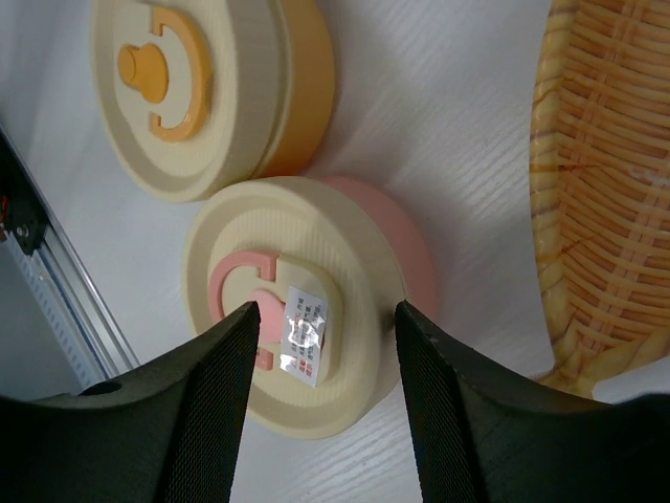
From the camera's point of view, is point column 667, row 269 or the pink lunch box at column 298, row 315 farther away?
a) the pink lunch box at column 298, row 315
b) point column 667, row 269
a
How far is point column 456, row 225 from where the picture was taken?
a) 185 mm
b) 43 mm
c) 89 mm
a
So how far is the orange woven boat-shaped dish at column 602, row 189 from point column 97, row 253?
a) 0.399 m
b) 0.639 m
a
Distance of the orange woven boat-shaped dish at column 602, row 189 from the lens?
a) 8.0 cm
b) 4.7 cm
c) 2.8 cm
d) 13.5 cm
d
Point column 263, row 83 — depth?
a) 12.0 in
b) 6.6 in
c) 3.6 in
b
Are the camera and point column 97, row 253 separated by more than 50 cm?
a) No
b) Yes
a
